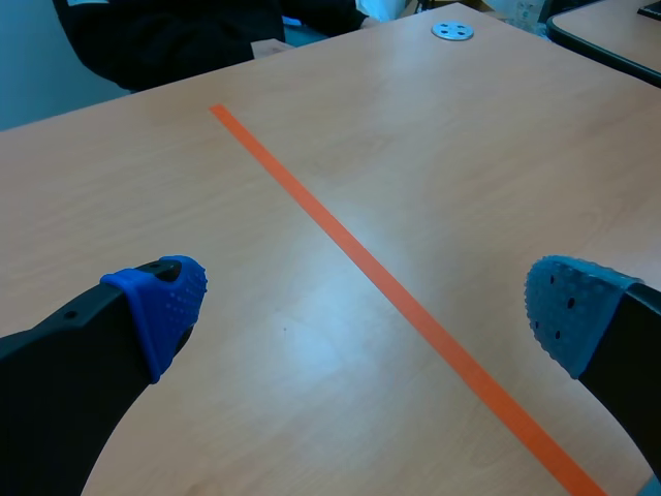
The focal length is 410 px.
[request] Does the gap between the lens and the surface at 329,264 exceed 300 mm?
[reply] yes
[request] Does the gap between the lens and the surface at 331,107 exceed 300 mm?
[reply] yes
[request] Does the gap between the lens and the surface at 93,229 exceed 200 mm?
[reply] yes
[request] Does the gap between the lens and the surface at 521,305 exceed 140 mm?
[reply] yes
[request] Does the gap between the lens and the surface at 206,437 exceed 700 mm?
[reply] no
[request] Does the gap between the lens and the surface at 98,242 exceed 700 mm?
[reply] no
